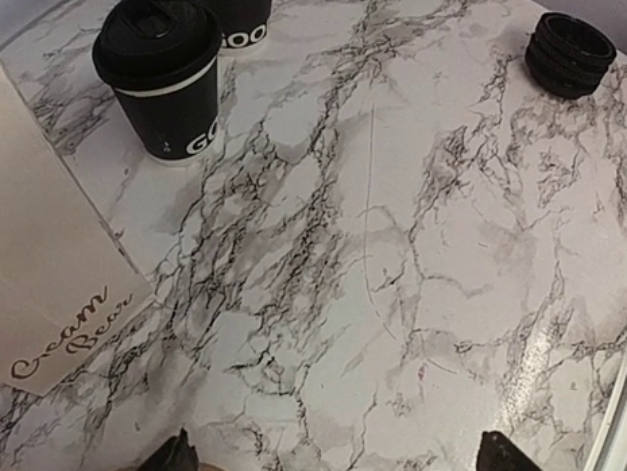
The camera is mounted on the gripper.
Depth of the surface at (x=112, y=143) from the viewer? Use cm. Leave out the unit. 36.4
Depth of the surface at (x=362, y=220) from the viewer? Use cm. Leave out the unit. 34.1
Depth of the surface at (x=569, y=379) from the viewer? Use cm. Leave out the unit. 28.8
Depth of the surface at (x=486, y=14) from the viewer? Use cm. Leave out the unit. 48.5
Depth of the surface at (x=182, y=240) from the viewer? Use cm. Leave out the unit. 32.6
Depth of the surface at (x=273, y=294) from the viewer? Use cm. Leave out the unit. 31.1
